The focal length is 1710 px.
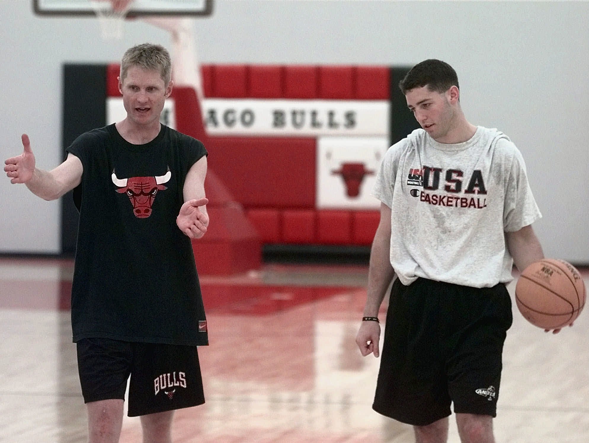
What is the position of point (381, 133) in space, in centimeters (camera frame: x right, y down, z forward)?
(126, -127, 2469)

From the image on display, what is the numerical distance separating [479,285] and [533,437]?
2897 mm

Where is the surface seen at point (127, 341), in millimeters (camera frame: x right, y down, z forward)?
(-482, 346, 4934)

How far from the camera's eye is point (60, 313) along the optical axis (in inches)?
601

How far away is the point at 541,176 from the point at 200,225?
20.0m

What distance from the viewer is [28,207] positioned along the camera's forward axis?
25.6m

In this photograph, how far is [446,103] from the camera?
5.09 meters

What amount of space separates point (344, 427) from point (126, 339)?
3.21 m

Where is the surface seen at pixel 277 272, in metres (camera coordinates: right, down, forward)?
(-0.23, 0.68, 22.72)

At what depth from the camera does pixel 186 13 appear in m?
20.7

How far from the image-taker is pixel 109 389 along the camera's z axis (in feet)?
15.8

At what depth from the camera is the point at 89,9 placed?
20781 mm

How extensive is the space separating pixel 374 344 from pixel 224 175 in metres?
19.8

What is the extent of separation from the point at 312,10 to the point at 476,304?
20.2 meters

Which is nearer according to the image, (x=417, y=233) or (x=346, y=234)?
(x=417, y=233)

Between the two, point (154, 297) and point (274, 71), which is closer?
point (154, 297)

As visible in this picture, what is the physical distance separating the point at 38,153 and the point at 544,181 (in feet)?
24.6

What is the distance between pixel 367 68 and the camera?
24.6m

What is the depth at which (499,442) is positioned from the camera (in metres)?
7.61

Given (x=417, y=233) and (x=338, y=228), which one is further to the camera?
(x=338, y=228)

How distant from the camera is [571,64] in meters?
24.2
